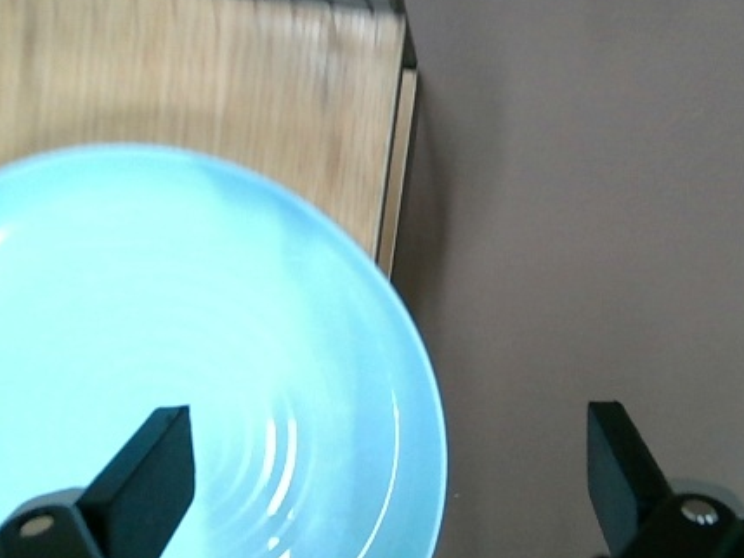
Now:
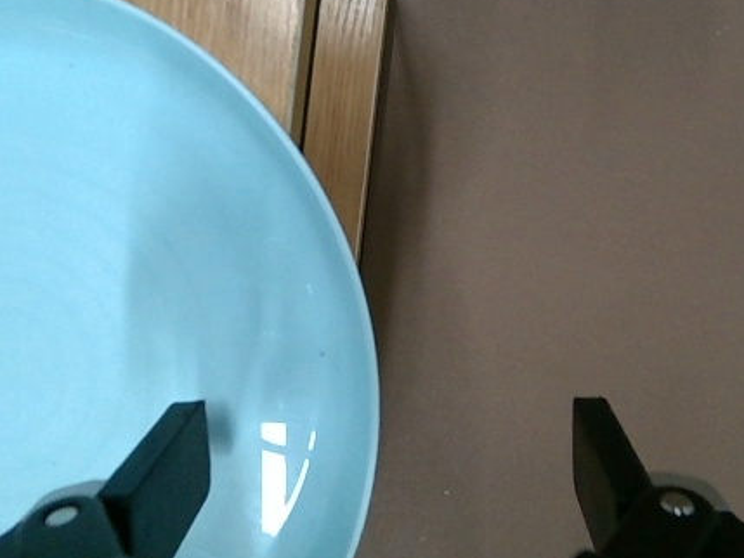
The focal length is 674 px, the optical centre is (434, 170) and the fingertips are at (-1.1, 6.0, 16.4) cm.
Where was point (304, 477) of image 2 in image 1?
[384, 514]
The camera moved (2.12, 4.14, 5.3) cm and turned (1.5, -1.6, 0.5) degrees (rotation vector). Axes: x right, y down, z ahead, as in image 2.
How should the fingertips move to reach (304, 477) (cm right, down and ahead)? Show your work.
In image 1: (384, 514)
Lens distortion: small
Corrected for the turn = (384, 514) rotated by (-1.5, 1.6, -0.5) degrees = (405, 536)
Parallax in x = 405 - 304 = 101 px
Pixels from centre = 405 - 434 = -29 px
Depth = (focal length · move right - pixels from centre · move ahead) / parallax = (674 · 2.12 - (-29) · 5.3) / 101 = (1428.88 - (-153.7)) / 101 = 1582.58 / 101 = 15.7 cm
Right of the camera = (x - centre x) · depth / focal length = (304 - 434) · 15.7 / 674 = -3.0 cm
Down from the camera = (y - centre y) · depth / focal length = (477 - 170) · 15.7 / 674 = 7.2 cm
Offset = (right, down, depth) - fingertips = (-3.0, 7.2, 15.7) - (-1.1, 6.0, 16.4) = (-1.9, 1.2, -0.7) cm
Between the fingers? maybe
